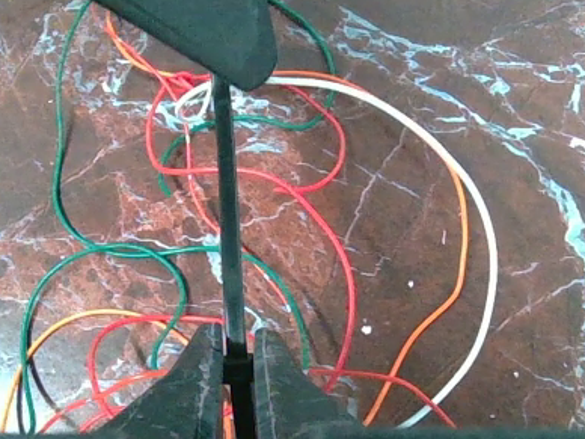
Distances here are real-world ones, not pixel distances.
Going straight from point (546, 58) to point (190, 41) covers 7.0in.
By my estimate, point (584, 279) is 8.9in from the camera.
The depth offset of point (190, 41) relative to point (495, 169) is -3.8in.
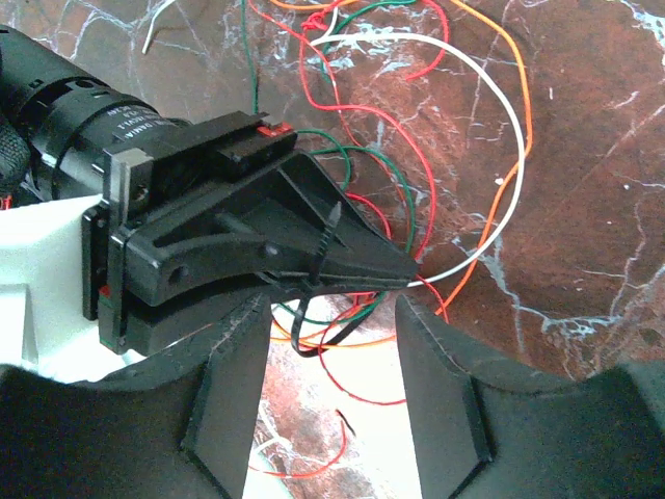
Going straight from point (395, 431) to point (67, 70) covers 8.8in.
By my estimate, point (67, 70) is 6.2in from the camera.
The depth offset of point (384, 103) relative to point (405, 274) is 1.7in.
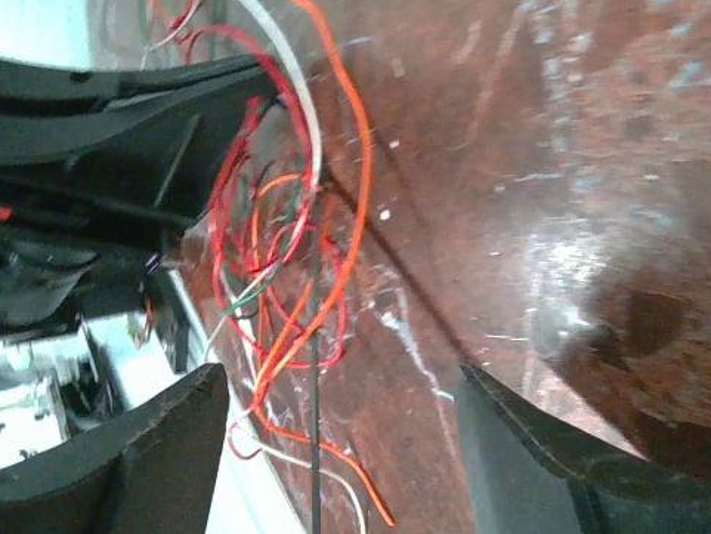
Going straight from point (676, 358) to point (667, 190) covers 1.4in.
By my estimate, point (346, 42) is 8.1in from the camera.
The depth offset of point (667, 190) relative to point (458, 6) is -1.6in.
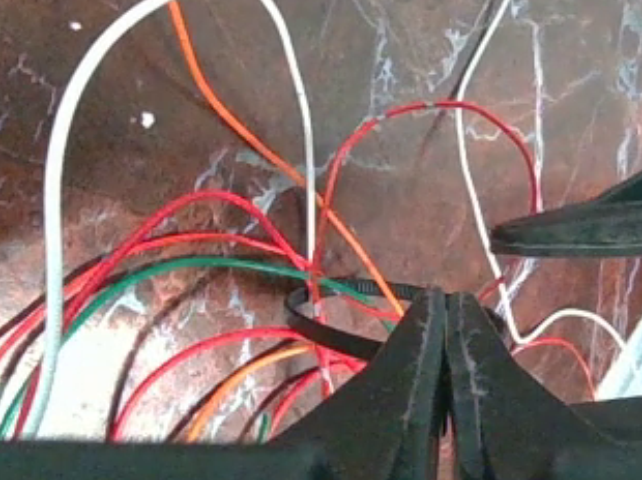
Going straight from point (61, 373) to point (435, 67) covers 5.6in.
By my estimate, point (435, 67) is 10.0in from the camera.
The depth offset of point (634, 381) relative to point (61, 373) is 8.2in.
